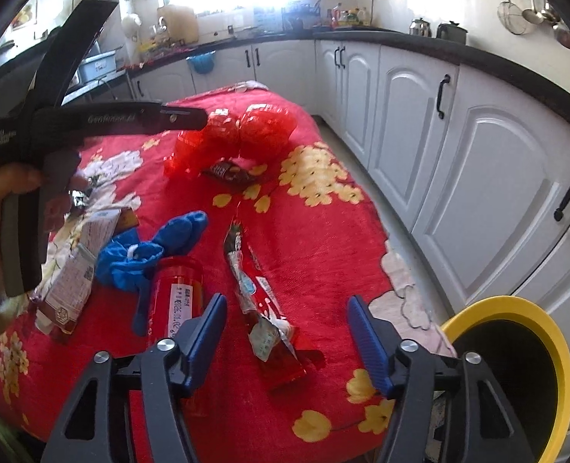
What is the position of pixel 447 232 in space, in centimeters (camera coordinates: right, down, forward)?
(45.2, -0.3, 54.5)

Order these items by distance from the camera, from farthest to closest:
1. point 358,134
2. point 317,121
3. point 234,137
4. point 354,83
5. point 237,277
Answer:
point 317,121, point 358,134, point 354,83, point 234,137, point 237,277

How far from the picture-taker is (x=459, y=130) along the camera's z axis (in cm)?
41.2

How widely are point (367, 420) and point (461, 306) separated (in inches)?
24.26

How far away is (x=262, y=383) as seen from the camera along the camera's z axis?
0.097 metres

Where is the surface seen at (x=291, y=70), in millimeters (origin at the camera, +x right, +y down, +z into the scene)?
(41, -1072, 1300)

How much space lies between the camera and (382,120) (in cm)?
77.0

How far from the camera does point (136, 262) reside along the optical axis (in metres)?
0.116

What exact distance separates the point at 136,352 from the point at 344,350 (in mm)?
121

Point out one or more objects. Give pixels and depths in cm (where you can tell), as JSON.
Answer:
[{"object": "white cabinets", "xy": [481, 180], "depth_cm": 38.2}, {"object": "white printed carton", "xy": [75, 272]}, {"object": "long torn red snack wrapper", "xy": [259, 306], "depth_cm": 10.8}, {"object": "crumpled blue glove", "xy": [151, 249], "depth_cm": 13.1}, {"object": "red floral cloth", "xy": [320, 233], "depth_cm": 15.3}, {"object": "printed label", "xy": [180, 291], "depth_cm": 11.3}]

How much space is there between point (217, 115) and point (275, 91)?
1470 millimetres

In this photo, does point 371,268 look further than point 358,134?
No

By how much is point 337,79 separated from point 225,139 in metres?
1.205

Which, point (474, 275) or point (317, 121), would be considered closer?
point (474, 275)

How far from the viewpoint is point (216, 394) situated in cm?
9.4

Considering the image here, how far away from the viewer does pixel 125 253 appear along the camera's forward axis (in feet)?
0.445

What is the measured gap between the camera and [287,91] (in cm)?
141.5

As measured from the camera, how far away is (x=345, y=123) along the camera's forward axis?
1.148 m
